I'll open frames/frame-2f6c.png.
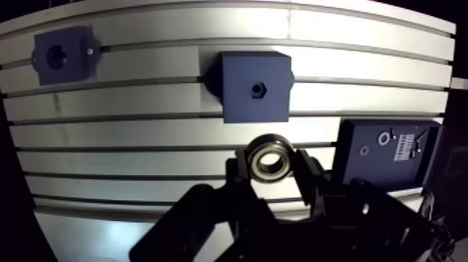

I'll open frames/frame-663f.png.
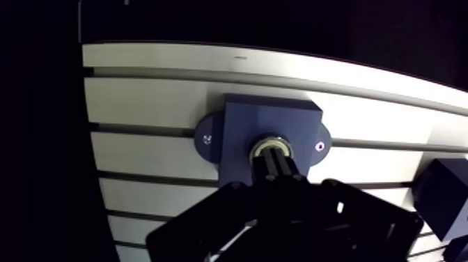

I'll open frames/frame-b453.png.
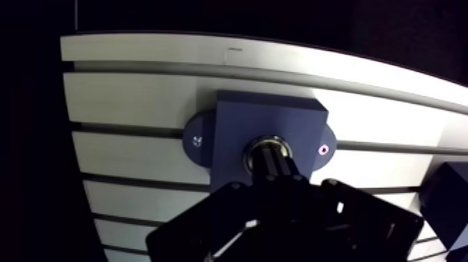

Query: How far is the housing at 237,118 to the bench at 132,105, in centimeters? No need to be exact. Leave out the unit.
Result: 8
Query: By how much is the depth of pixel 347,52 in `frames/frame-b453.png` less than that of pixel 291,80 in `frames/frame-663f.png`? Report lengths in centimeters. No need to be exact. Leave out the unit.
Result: 4
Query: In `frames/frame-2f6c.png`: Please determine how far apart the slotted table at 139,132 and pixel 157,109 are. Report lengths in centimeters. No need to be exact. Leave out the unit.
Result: 5
